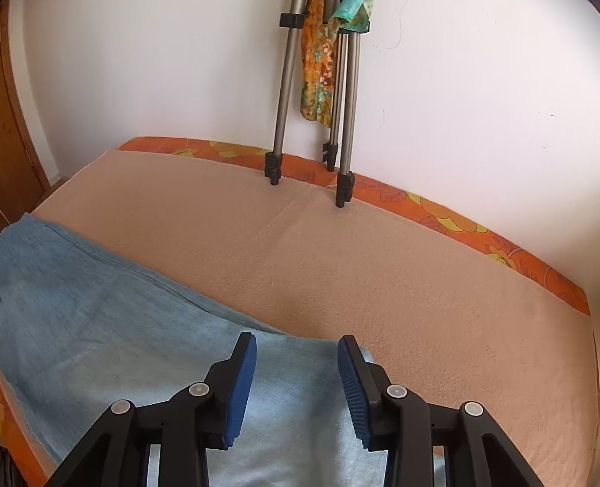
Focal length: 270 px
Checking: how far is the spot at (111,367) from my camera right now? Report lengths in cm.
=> About 16.9 cm.
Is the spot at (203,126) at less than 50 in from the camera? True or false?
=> True.
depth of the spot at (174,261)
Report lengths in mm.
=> About 299 mm.
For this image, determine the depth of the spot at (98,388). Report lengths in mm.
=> About 154 mm.
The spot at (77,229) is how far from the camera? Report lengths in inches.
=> About 13.2 in.
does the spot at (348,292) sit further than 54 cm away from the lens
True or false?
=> False.
